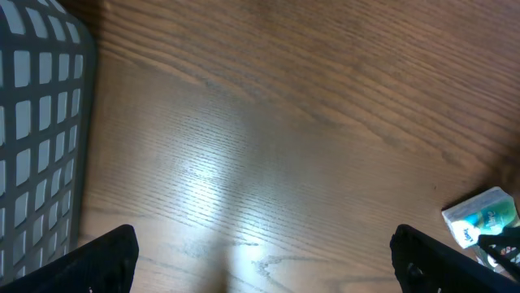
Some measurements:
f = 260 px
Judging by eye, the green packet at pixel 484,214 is 326 mm from the camera.
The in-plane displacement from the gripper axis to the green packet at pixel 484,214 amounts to 279 mm right and 146 mm down.
